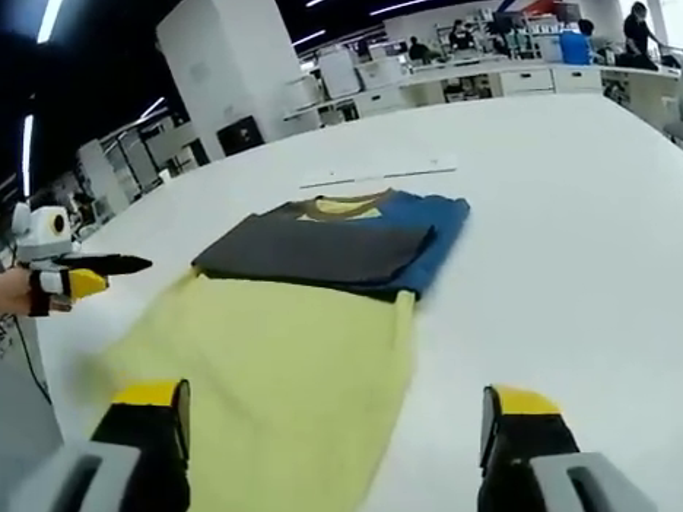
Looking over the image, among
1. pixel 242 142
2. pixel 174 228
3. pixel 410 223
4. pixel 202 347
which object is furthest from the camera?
pixel 242 142

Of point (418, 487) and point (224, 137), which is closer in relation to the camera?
point (418, 487)

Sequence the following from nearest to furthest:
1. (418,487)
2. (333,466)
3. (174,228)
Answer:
(418,487) < (333,466) < (174,228)

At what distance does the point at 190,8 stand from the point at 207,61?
67.7cm

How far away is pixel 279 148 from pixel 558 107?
2.980 ft

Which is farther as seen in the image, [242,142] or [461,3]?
[461,3]

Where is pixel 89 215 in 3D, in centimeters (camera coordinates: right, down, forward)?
(-417.4, -62.9, 382.5)

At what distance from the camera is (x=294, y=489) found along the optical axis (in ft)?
0.44

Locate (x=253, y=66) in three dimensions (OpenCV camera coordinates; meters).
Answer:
(-0.811, -1.758, 2.380)

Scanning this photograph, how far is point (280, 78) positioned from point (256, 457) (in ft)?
10.47

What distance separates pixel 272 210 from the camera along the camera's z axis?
495 mm

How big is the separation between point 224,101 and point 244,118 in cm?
38.3

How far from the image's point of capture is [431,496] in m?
0.11

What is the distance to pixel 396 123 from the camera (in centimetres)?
81.7

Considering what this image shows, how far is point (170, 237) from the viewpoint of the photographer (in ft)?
2.00

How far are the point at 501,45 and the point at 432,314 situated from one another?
5.80 meters

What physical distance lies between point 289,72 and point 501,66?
2.06 m

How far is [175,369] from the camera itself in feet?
0.80

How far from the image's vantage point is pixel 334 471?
13.8 cm

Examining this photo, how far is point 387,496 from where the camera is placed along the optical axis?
0.396 feet

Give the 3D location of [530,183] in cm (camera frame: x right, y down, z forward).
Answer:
(23.4, -8.7, 32.1)

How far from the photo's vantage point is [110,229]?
3.510 feet

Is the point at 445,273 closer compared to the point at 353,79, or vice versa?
the point at 445,273
